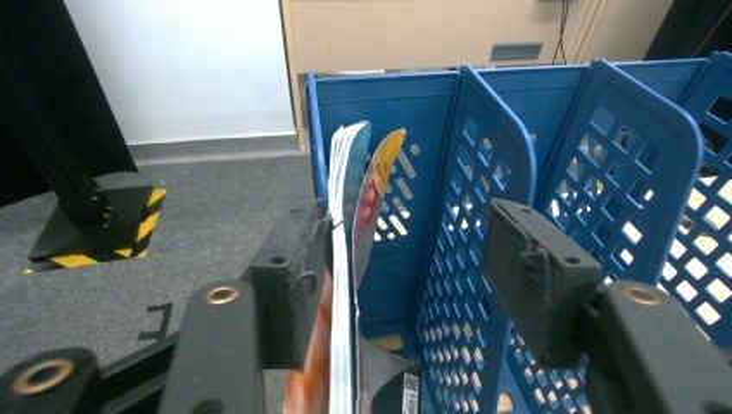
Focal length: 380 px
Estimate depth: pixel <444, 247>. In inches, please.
I'd estimate 10.3 inches.
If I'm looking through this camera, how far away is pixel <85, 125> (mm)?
Looks like 1132 millimetres.
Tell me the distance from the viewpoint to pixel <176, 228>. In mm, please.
That's 1303 millimetres.
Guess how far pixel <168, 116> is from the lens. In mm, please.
Pixel <168, 116> sits about 1460 millimetres away.
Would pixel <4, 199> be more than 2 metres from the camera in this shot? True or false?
false
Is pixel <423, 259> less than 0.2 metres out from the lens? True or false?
false
